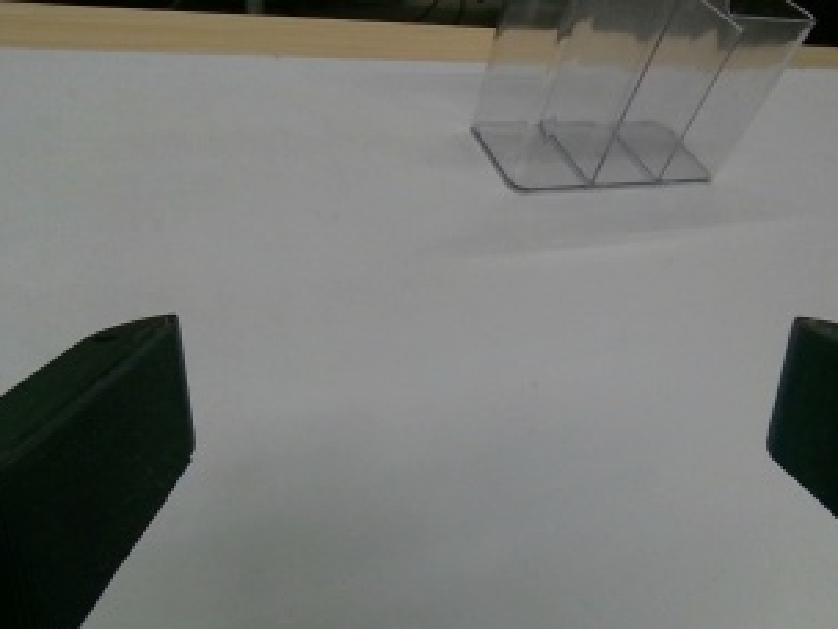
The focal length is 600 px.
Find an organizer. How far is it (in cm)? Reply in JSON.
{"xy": [629, 81], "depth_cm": 25.3}
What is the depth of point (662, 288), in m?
0.254
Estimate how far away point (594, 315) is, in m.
0.235
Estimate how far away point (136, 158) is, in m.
0.245
